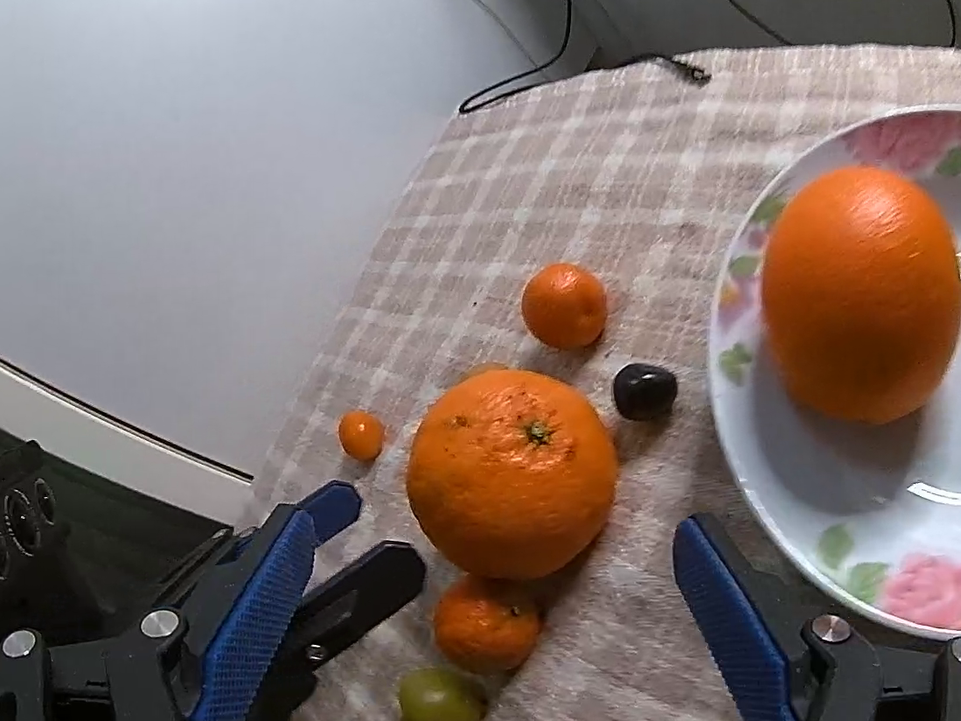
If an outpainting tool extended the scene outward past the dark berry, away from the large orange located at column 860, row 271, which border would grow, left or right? left
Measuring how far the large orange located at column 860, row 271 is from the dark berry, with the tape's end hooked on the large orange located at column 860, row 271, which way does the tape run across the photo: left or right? left
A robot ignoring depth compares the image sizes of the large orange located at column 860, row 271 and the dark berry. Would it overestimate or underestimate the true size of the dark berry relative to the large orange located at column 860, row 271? underestimate
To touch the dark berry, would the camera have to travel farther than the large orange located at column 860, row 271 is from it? yes
